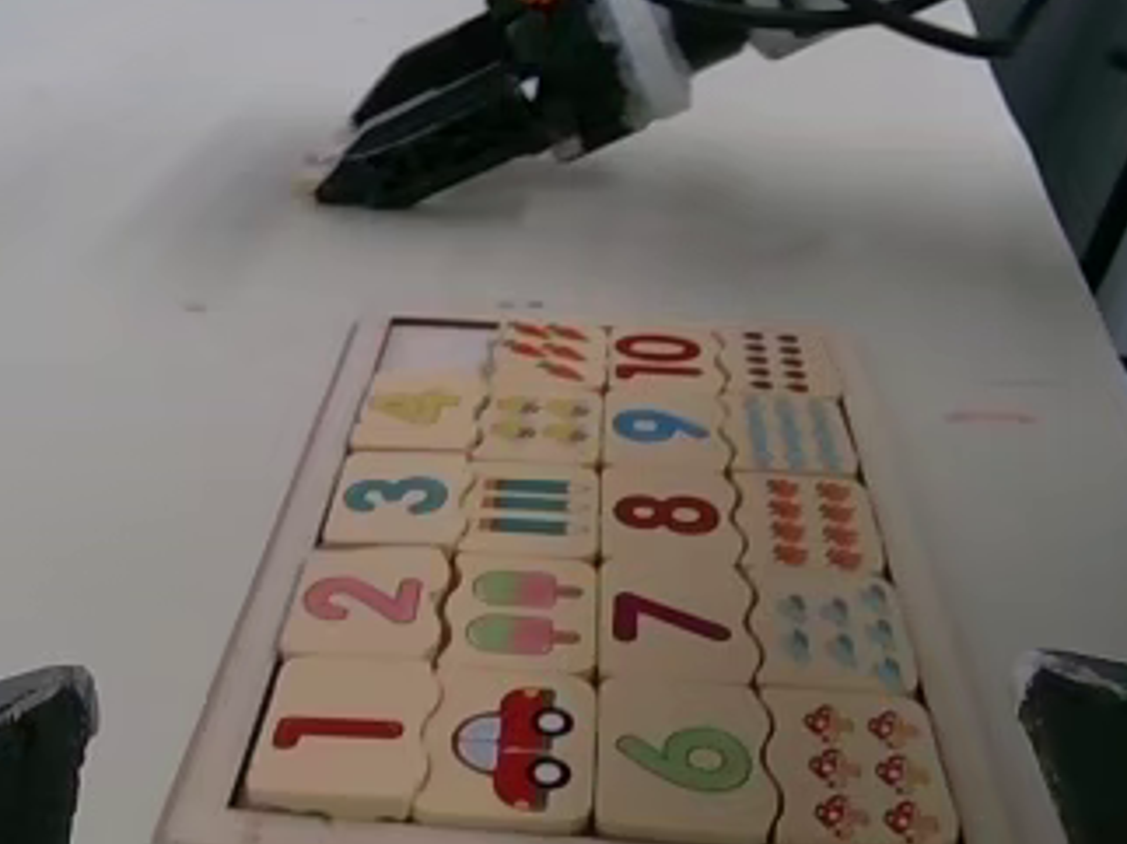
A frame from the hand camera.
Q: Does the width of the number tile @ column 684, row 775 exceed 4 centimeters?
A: No
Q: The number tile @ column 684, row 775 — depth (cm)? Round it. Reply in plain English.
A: The number tile @ column 684, row 775 appears at a camera distance of 22 centimeters.
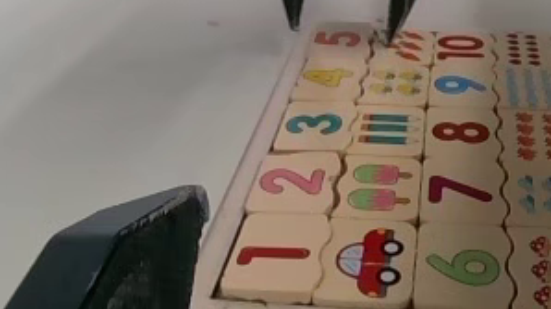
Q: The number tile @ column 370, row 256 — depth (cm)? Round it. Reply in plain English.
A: The number tile @ column 370, row 256 appears at a camera distance of 22 centimeters.
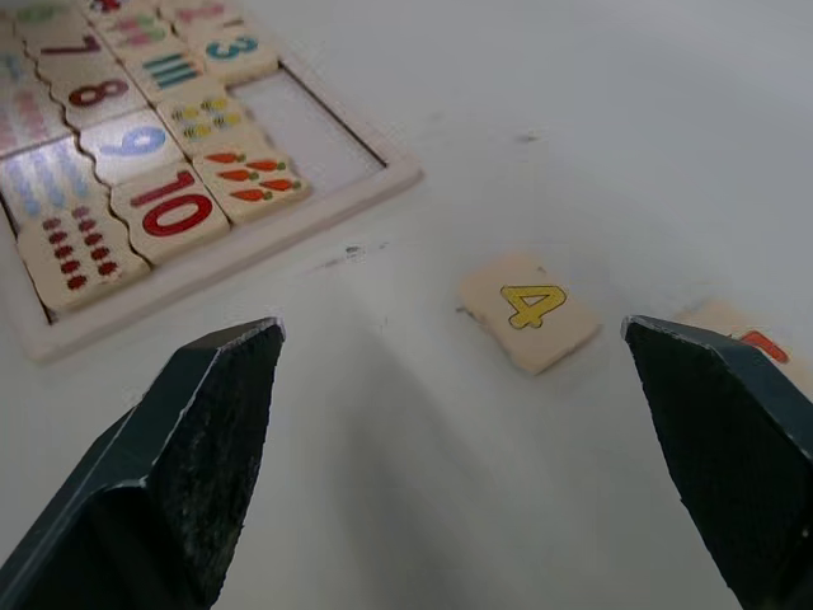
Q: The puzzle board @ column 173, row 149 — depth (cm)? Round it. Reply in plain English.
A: The puzzle board @ column 173, row 149 appears at a camera distance of 17 centimeters.
